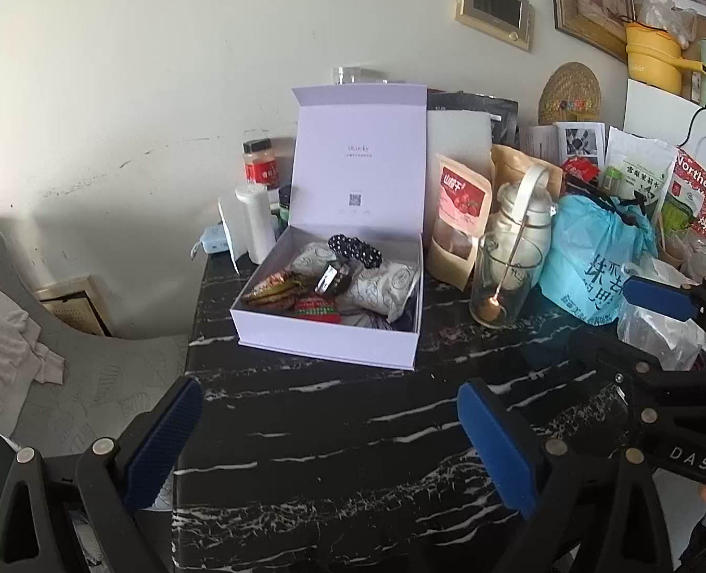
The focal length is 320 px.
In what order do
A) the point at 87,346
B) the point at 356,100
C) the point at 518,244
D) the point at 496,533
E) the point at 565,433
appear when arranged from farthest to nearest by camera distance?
the point at 87,346
the point at 356,100
the point at 518,244
the point at 565,433
the point at 496,533

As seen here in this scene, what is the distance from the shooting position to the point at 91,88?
43.1 centimetres

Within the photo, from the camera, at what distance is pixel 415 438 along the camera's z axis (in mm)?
300

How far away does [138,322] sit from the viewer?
835mm

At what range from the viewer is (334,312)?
1.351 feet

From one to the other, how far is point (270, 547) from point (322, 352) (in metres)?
0.235

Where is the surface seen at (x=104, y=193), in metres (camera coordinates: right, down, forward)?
(-0.611, -0.232, 0.590)

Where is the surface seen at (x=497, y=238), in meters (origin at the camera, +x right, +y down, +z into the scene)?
(0.207, -0.068, 0.420)

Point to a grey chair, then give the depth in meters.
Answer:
(75, 364), 0.609 meters

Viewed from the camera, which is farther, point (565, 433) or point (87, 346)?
point (87, 346)

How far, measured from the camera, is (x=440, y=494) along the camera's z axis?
0.249 metres

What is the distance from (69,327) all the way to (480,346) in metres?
1.023

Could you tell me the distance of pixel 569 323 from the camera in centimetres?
41.7

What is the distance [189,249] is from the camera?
29.43 inches

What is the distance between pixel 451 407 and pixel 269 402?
204 millimetres

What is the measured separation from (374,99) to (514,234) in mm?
323

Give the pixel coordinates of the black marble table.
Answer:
(335, 468)

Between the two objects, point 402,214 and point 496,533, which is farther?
point 402,214

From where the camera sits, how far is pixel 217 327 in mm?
430
